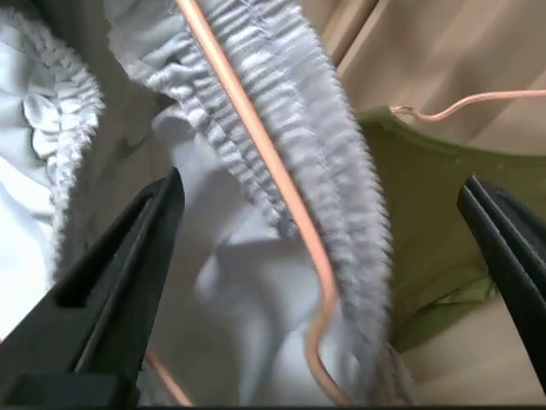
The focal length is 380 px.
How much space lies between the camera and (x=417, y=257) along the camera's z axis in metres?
0.461

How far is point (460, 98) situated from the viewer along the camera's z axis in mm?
598

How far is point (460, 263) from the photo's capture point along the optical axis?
0.466 m

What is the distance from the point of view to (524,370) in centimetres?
72.9

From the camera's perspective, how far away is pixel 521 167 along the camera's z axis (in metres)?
0.358
